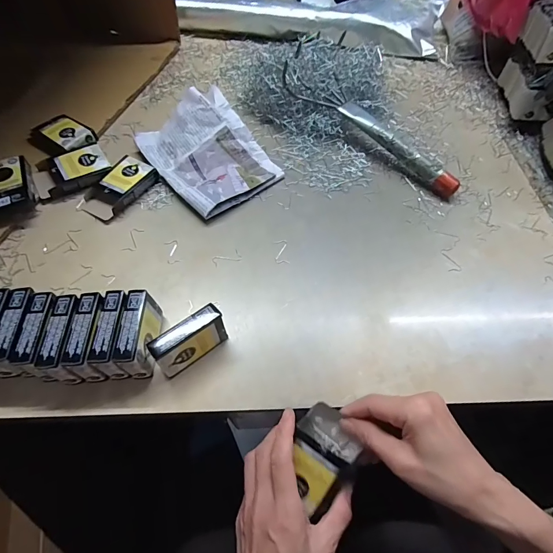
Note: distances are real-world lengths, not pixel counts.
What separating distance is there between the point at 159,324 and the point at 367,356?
0.744 ft

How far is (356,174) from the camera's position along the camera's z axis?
519mm

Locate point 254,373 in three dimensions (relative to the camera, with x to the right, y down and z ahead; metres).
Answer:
(-0.023, 0.102, 0.365)

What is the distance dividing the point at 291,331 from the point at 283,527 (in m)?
0.177

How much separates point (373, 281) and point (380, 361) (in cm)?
9.9

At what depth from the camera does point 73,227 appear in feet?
1.494

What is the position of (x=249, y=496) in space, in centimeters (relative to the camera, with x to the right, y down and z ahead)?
(-2.4, 18.8, 30.1)

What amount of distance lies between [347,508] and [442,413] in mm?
118

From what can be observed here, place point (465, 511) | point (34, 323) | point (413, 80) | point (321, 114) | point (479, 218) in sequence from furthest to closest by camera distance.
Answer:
1. point (413, 80)
2. point (321, 114)
3. point (479, 218)
4. point (34, 323)
5. point (465, 511)

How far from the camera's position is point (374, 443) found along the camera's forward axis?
0.943 feet

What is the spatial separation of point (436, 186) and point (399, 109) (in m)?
0.200

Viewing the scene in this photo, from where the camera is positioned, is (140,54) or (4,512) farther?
(140,54)

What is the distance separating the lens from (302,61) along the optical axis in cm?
52.7

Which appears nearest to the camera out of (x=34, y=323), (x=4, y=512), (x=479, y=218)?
(x=34, y=323)

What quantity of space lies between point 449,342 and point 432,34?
2.130 ft

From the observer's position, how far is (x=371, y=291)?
418 millimetres

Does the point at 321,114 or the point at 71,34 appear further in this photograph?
the point at 71,34

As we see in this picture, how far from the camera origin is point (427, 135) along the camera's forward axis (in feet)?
1.882

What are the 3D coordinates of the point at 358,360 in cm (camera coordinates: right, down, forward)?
(8.9, 9.0, 37.6)

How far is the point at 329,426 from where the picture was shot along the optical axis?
1.035 ft

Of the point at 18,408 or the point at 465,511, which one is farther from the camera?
the point at 18,408

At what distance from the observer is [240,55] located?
68.7 cm

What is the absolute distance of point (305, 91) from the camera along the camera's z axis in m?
0.540
